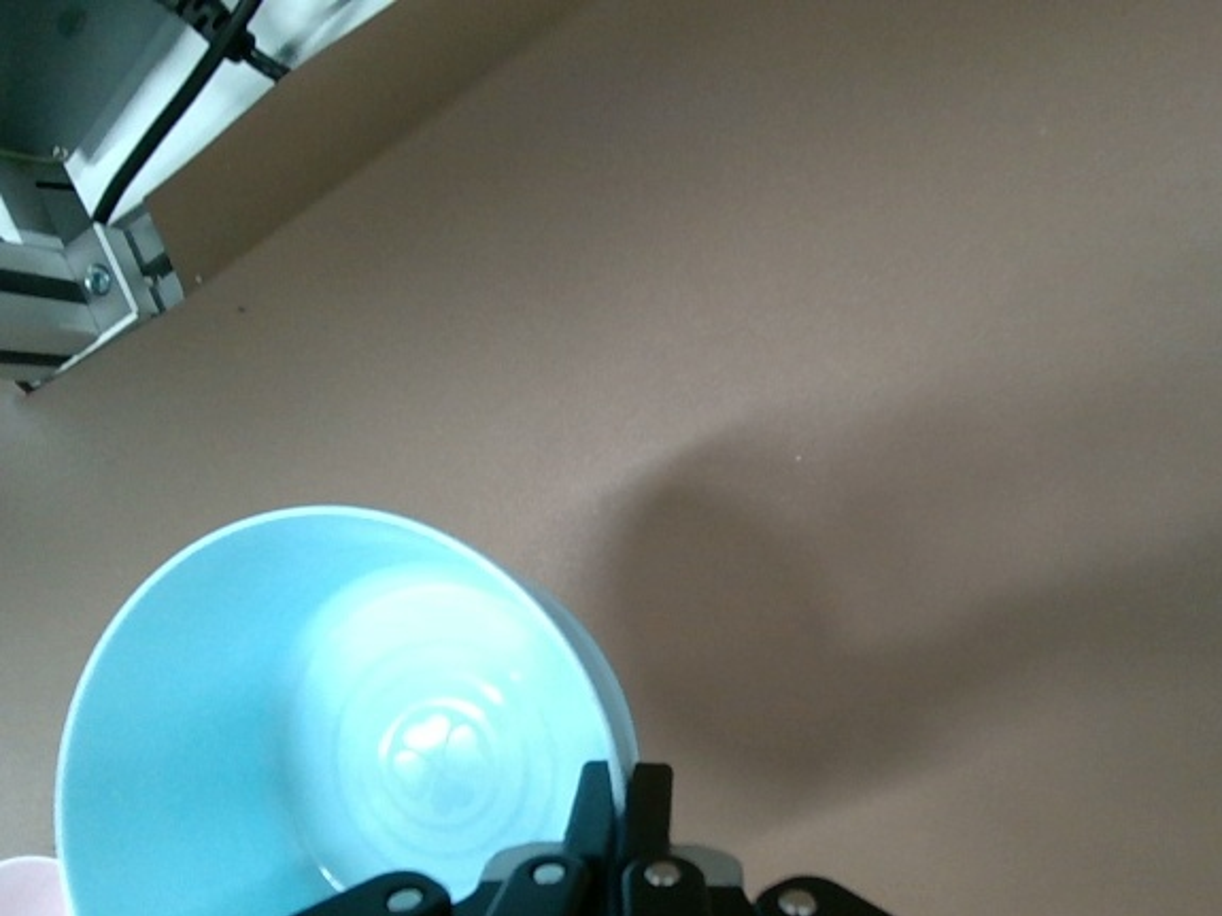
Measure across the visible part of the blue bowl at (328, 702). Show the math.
Physical span ~ 11.1 cm
Edges: (59, 793), (589, 639)
Span in pixels = sqrt((589 - 59)**2 + (793 - 639)**2) = 552 px
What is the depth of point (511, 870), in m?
0.119
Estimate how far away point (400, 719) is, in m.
0.199
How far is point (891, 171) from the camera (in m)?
0.240
